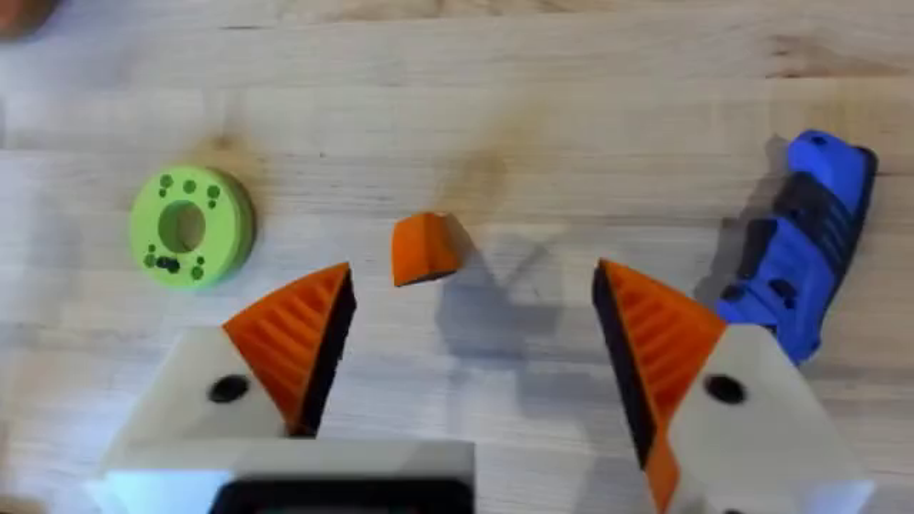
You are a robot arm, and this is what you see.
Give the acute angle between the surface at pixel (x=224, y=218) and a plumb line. 89 deg
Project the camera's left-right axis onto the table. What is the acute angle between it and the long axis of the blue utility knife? 66 deg
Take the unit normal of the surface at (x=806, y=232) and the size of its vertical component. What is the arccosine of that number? 15 deg
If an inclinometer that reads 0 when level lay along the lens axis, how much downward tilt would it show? 79 deg
